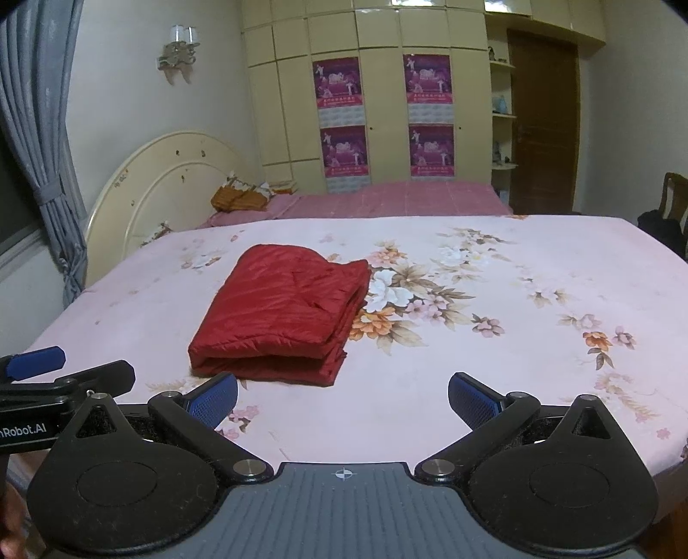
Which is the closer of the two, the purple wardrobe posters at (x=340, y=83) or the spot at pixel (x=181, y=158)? The spot at pixel (x=181, y=158).
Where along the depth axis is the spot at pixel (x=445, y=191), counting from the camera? About 2.04 metres.
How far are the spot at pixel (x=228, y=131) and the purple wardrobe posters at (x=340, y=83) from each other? About 1.02 metres.
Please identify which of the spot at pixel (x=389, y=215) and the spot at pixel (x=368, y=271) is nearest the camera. The spot at pixel (x=368, y=271).
